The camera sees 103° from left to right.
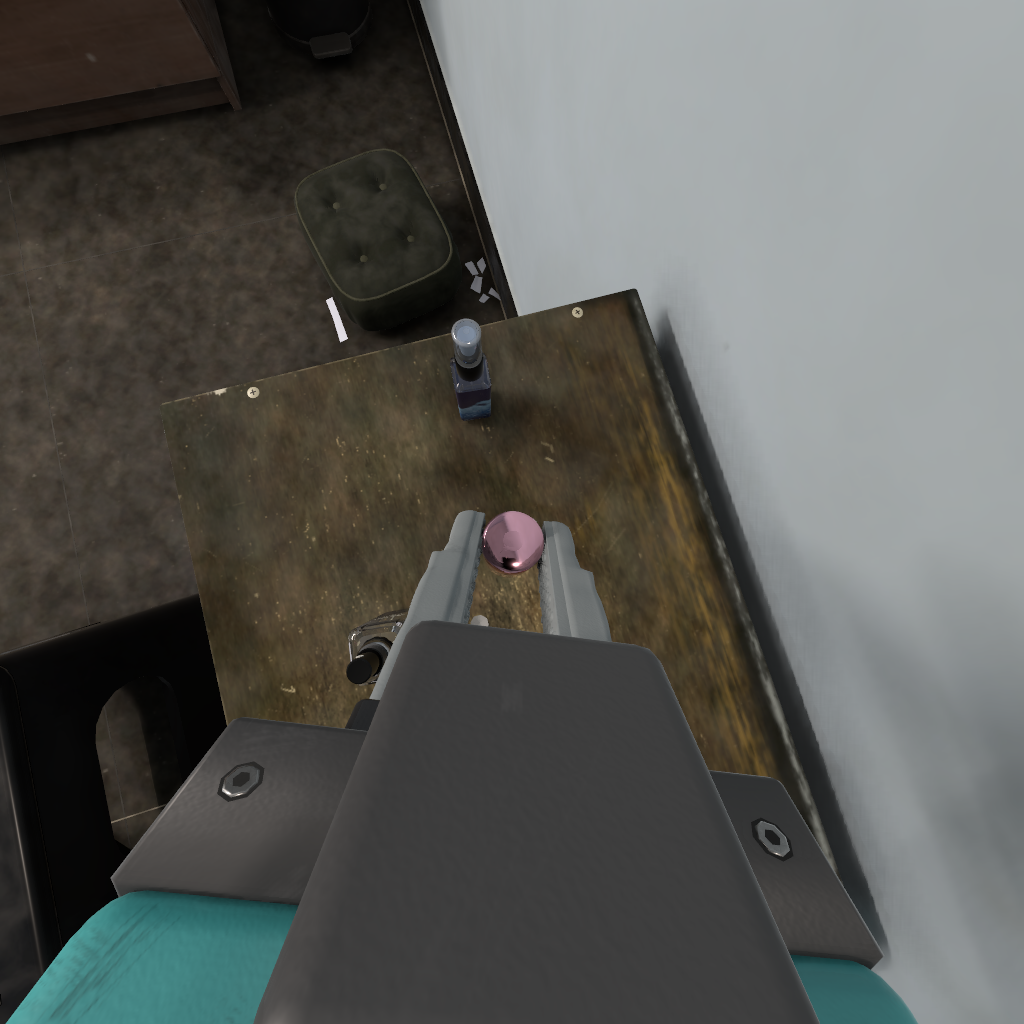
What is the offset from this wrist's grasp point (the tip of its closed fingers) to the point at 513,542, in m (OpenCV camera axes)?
(0.001, 0.002, -0.022)

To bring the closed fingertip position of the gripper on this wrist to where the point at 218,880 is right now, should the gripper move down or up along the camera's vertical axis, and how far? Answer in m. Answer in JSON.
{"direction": "down", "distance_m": 0.028}

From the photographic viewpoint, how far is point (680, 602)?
29.7 cm

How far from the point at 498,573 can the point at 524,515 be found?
0.029m

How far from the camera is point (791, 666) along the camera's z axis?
31.6cm

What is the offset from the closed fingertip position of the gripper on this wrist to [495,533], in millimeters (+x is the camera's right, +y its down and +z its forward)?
(-6, -2, -21)

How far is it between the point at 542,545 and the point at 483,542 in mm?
22

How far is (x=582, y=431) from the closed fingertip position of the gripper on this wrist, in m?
0.166

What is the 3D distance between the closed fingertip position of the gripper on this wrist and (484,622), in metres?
0.116

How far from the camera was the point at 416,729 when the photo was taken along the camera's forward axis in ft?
0.115

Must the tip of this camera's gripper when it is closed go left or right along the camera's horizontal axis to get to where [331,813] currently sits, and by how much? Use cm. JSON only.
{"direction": "left", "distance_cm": 2.1}

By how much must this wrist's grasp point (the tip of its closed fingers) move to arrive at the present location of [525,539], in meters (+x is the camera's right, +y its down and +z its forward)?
(0.005, 0.001, -0.022)

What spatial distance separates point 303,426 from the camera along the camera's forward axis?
297 millimetres

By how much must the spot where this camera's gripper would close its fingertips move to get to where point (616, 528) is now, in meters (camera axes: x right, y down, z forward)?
(0.078, 0.003, 0.132)

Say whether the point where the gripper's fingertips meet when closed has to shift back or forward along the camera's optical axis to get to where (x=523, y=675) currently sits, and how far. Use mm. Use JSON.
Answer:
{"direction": "back", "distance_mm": 126}

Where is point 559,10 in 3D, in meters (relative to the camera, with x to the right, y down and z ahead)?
(0.044, -0.469, 0.377)

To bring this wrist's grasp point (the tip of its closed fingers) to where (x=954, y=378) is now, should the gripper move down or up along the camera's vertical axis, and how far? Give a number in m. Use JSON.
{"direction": "up", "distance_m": 0.064}

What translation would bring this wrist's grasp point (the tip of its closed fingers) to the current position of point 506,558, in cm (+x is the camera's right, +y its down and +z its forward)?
(-0.2, 0.7, -2.3)

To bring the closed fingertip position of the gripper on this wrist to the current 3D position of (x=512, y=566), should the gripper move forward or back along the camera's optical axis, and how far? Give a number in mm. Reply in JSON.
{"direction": "back", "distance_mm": 23}

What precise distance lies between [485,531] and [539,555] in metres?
0.022
